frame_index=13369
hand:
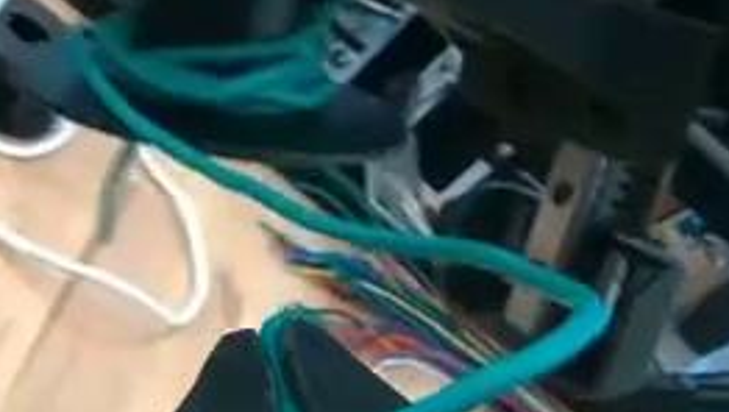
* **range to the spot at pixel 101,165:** 16.2 in
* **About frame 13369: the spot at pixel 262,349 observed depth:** 3.9 in
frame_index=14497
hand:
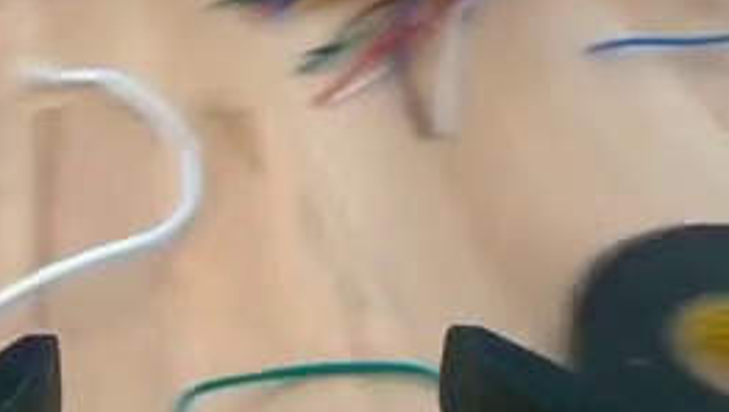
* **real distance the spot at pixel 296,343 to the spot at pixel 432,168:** 3.2 in
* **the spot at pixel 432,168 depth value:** 11.6 in
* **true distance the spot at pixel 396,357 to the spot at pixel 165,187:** 3.9 in
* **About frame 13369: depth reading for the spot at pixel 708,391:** 25.3 in
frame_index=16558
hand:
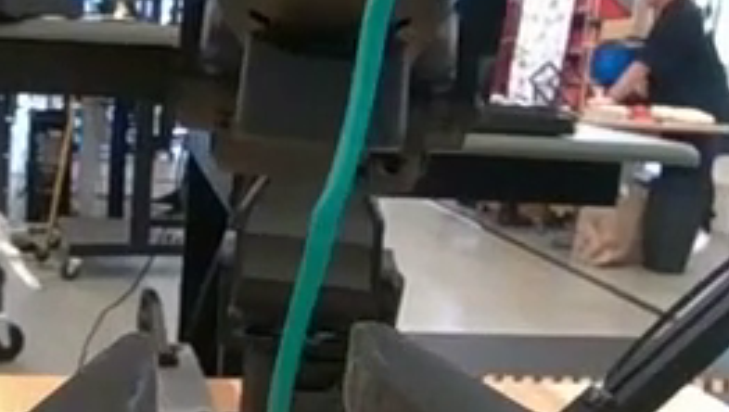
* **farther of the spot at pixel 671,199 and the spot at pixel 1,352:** The spot at pixel 671,199
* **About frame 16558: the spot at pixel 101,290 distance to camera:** 123.9 in
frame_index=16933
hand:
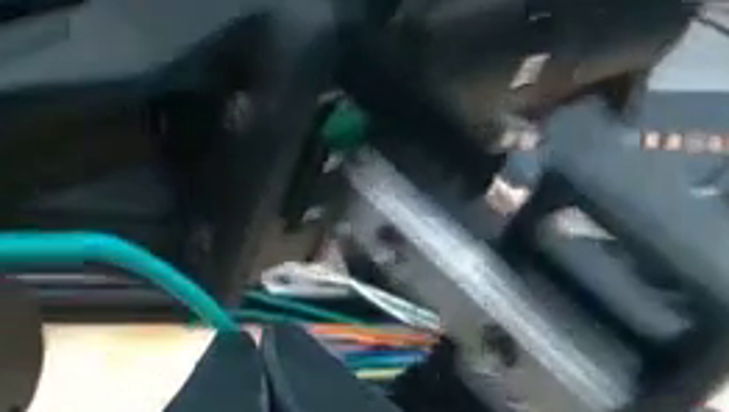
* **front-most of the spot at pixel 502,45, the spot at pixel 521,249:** The spot at pixel 521,249
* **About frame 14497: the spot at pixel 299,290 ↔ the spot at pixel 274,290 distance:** 0.3 in
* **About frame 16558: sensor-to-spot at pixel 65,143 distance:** 140.7 in
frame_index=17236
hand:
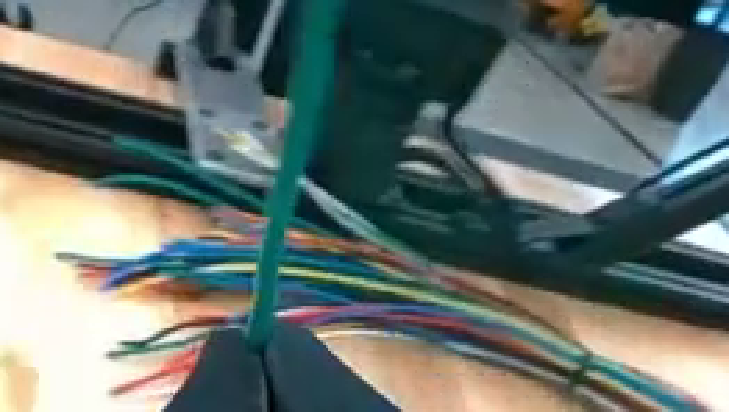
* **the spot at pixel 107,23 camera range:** 108.8 in
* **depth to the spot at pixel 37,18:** 101.9 in
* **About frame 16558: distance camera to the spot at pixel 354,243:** 17.1 in
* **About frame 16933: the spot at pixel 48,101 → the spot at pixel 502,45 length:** 3.6 in
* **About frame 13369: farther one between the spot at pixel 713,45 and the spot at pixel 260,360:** The spot at pixel 713,45
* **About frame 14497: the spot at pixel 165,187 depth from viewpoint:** 11.5 in
